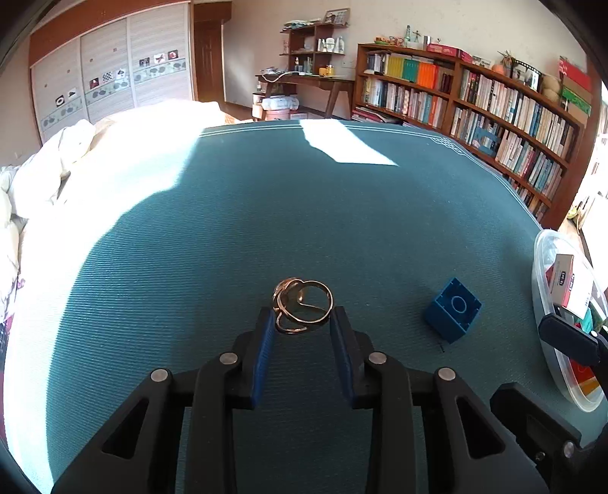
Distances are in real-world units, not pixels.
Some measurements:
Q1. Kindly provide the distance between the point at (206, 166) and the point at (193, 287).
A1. about 20.0 centimetres

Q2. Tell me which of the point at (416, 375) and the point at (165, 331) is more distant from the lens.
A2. the point at (165, 331)

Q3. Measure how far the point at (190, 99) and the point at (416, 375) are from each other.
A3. about 341.7 centimetres

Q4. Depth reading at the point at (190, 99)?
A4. about 237.8 centimetres

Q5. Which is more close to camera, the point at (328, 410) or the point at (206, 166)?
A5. the point at (328, 410)

